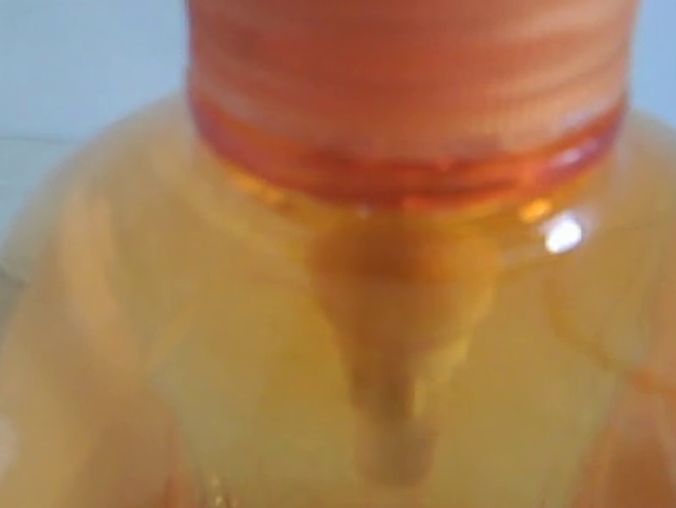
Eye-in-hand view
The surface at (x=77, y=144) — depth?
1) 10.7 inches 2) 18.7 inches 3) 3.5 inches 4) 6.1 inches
2
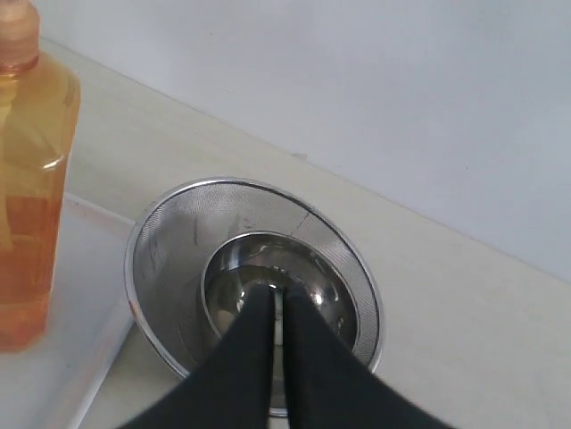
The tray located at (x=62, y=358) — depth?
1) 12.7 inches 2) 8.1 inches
1
